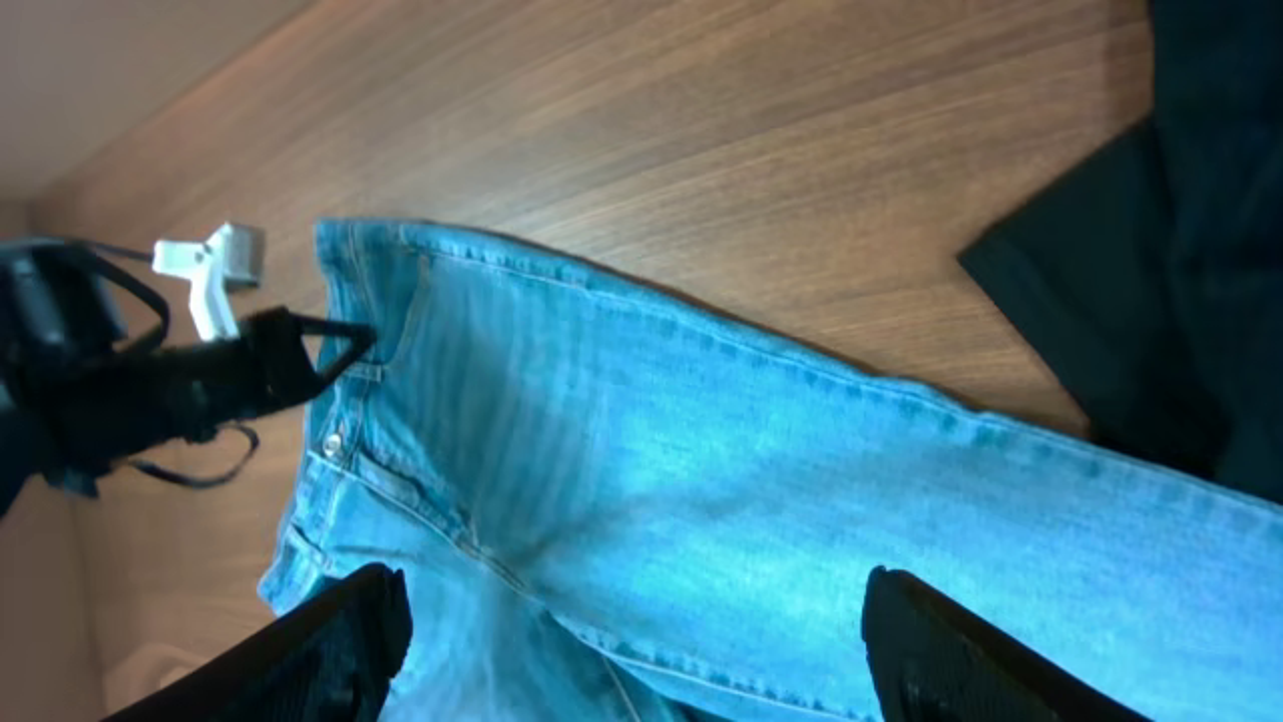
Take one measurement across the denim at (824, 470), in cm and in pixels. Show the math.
Actual span ~ 57.6 cm
Edge pixels: (299, 470), (1167, 470)
Apparent span = 1167 - 299 = 868 px
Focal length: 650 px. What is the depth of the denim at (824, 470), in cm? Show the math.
Depth = focal length * actual span / apparent span = 650 * 57.6 / 868 = 43.1 cm
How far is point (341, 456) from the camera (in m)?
0.52
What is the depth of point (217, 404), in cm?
39.2
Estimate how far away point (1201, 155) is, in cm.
26.1
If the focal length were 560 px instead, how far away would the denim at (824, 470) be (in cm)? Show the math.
Depth = focal length * actual span / apparent span = 560 * 57.6 / 868 = 37.2 cm
